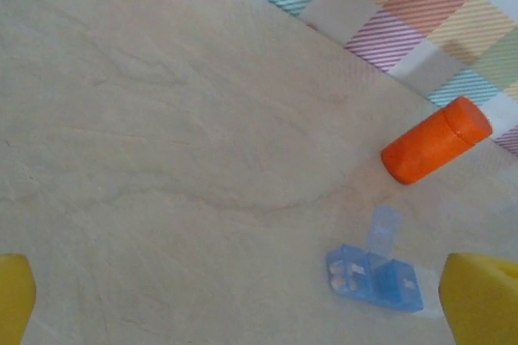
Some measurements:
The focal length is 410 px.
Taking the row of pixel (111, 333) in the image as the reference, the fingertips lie above it.
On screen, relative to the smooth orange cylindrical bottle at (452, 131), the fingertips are lower.
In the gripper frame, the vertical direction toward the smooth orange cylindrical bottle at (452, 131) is down.
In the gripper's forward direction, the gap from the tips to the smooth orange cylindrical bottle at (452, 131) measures 30.4 centimetres.
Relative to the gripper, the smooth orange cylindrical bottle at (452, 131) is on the right.
